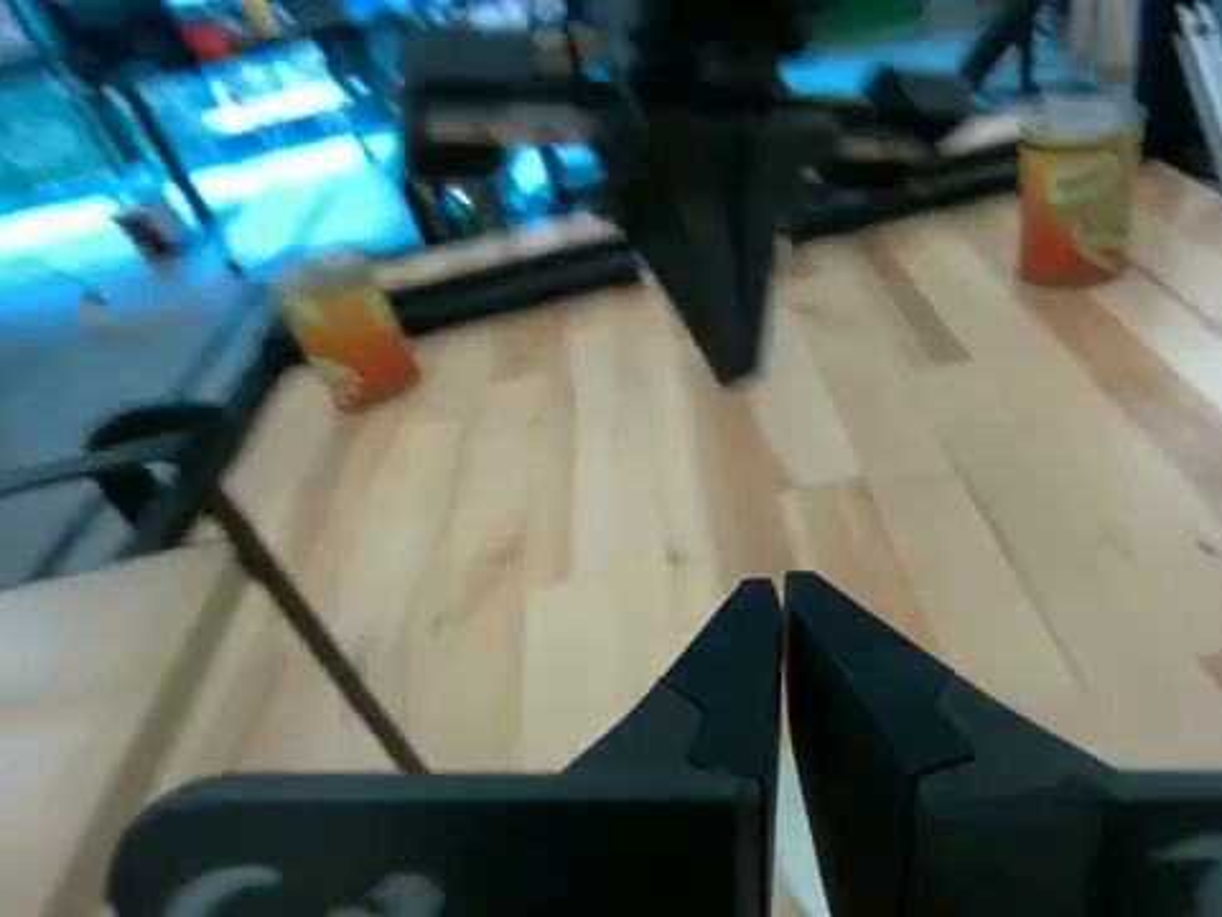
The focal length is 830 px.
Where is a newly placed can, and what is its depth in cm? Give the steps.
Pixel: (1083, 128)
Endpoints: (1080, 95), (1080, 286)
Size in the image = 286 − 95 = 191 px
Physical size ≈ 11.3 cm
Distance from the camera = focal length × physical size / size in the image = 830 × 11.3 / 191 = 49.1 cm
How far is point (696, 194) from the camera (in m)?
0.24
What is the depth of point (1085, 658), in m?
0.31
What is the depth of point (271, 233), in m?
3.45
